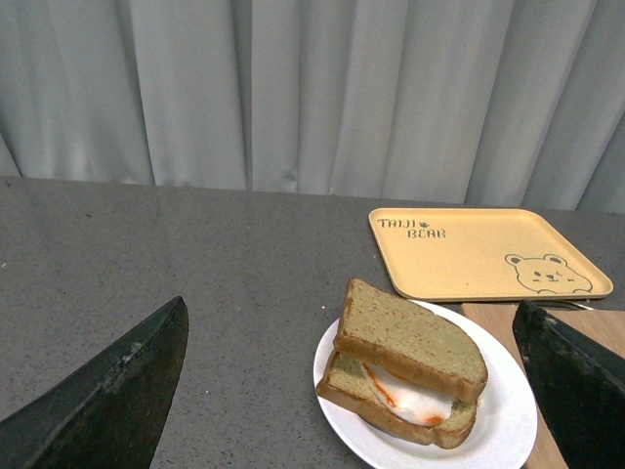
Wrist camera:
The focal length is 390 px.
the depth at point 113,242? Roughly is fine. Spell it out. five hundred eighty millimetres
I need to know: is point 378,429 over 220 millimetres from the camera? yep
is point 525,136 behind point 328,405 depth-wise yep
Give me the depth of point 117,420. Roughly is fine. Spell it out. sixty-nine millimetres
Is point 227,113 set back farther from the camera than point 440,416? yep
